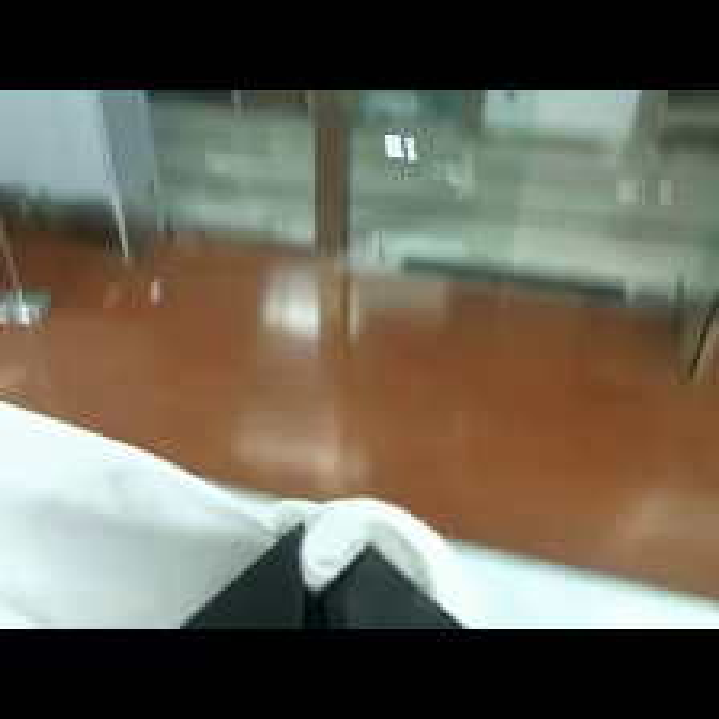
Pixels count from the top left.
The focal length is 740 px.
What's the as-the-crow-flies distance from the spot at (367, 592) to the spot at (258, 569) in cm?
2.5 centimetres
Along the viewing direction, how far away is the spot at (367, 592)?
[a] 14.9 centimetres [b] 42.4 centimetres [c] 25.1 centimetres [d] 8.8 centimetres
[a]
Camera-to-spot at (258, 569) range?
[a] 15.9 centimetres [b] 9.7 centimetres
[a]
